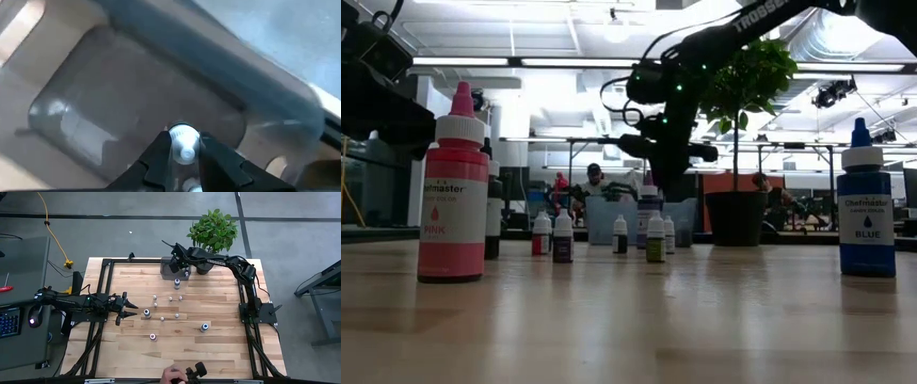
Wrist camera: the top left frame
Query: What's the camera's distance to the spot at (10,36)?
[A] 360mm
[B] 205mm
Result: [B] 205mm
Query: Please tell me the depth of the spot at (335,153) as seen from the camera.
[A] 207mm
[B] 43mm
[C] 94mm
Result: [A] 207mm
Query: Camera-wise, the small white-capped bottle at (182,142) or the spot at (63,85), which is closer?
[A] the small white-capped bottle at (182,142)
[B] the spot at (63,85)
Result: [A] the small white-capped bottle at (182,142)
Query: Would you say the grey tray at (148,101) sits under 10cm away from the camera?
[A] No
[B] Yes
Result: [A] No
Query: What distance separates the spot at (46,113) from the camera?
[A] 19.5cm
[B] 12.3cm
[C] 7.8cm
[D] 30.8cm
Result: [A] 19.5cm
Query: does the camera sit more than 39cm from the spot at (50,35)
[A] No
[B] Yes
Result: [A] No
